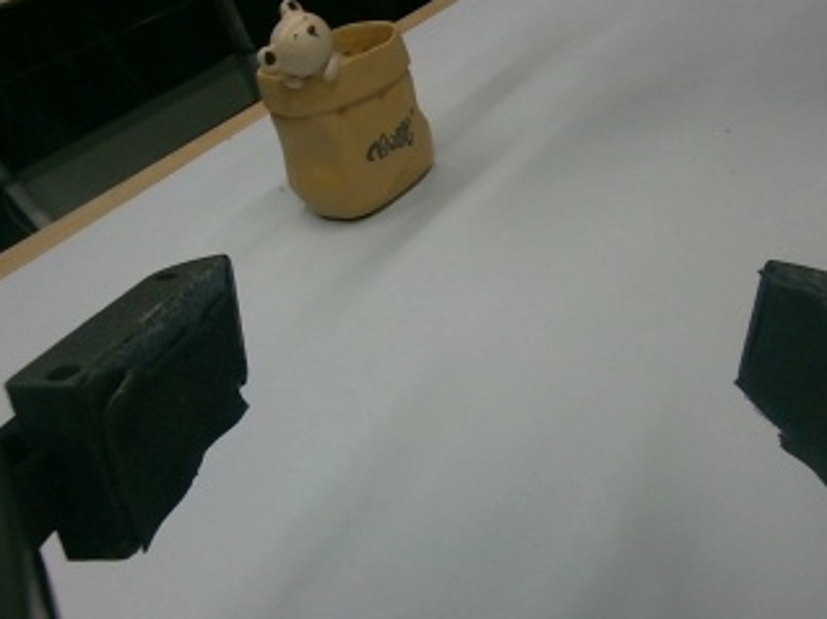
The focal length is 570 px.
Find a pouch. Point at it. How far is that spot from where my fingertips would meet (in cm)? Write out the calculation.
Where the fingertips would meet: at (503, 317), depth ≈ 11.2 cm
Pouch: at (349, 118), depth ≈ 27.3 cm
Ahead = object depth − fingertip depth = 27.3 − 11.2 = 16.1 cm
Right of the fingertips ≈ -6.0 cm
Down from the fingertips ≈ -9.3 cm
Total distance = √(ahead² + right² + down²) = √(16.1² + (-6.0)² + (-9.3)²) = 19.5 cm
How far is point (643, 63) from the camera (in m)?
0.38
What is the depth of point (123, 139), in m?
1.54
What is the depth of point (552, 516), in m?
0.16
